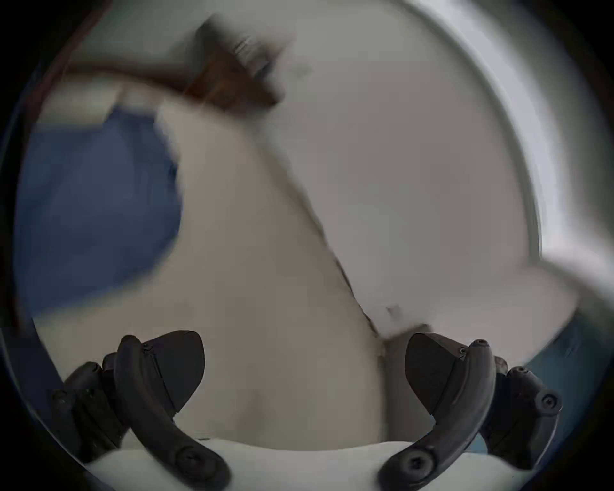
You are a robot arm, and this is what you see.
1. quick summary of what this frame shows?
A blurry fisheye view past two dark gripper fingers, with a beige surface, a blue item on the left, something brown at the top and a pale grey-white area on the right.
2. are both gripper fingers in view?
Yes, both dark fingers are visible near the bottom of the frame.
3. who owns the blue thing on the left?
Can't tell from a photo.
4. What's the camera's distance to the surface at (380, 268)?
Its depth is about 135.1 cm.
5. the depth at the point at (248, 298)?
50.0 cm.
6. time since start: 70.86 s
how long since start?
70.86 s
